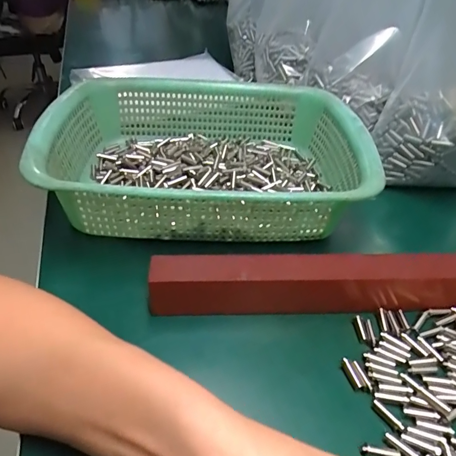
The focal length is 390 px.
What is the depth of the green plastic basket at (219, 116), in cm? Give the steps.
Edge pixels: (20, 159), (380, 159)
Physical size ≈ 36.5 cm
Size in pixels = 380 − 20 = 360 px
Distance = focal length × physical size / size in pixels = 390 × 36.5 / 360 = 39.5 cm
